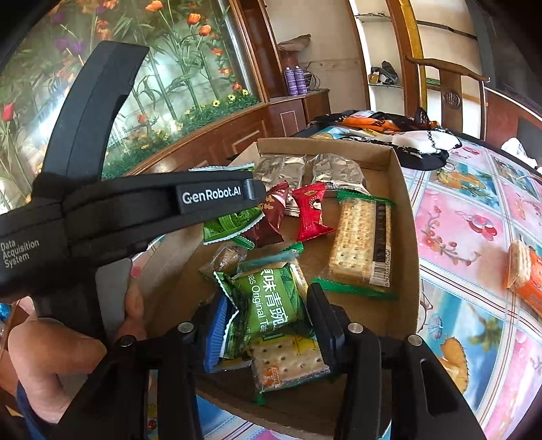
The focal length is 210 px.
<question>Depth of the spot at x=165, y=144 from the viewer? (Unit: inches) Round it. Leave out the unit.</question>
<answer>33</answer>
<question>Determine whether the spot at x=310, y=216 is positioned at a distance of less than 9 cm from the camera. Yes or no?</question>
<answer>No</answer>
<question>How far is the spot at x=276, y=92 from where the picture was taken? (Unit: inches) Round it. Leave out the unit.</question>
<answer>50</answer>
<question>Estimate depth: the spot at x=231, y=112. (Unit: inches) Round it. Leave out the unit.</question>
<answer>41</answer>
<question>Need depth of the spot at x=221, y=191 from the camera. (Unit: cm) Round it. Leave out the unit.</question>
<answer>7</answer>
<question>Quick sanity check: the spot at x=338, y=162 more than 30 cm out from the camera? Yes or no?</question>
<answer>No</answer>
